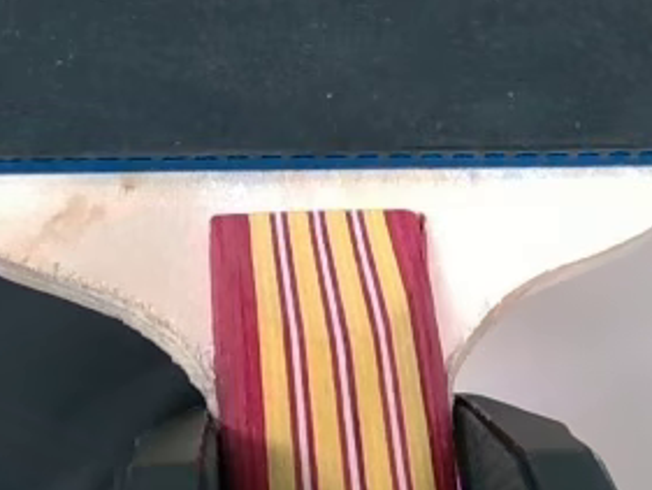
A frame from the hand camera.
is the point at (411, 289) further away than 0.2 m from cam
No.
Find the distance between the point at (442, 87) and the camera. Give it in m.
It's 0.122 m away.
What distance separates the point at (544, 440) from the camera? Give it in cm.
Roughly 7.9 cm from the viewpoint.
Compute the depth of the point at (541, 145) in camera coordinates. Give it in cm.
Estimated at 12.0 cm.
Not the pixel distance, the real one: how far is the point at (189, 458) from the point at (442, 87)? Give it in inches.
It's about 2.5 in.
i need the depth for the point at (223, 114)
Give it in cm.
Close to 11.6 cm.
